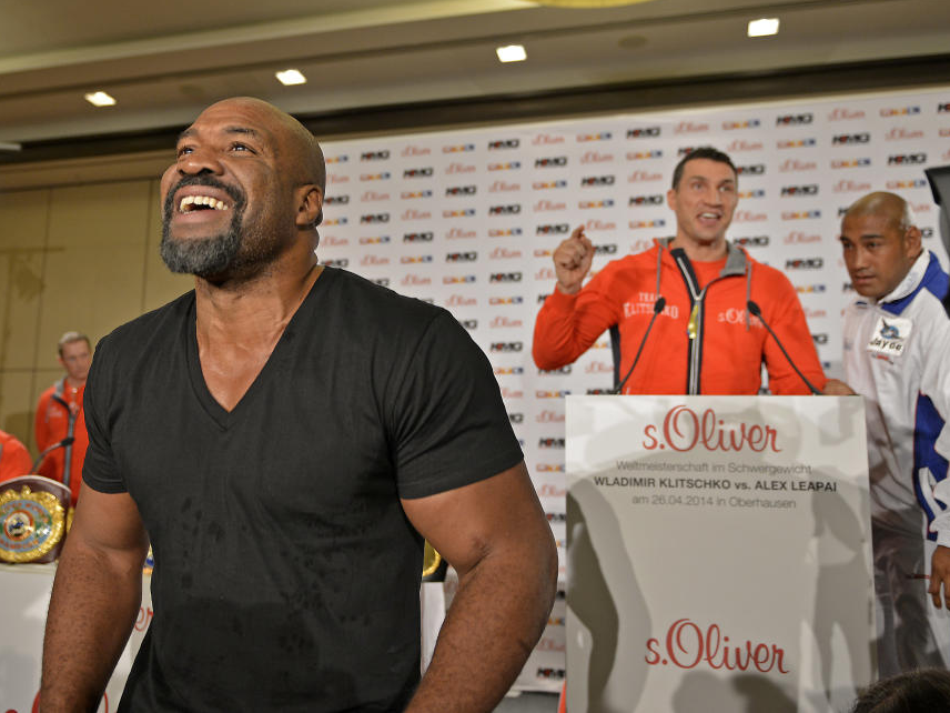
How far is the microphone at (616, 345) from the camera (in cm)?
294.7
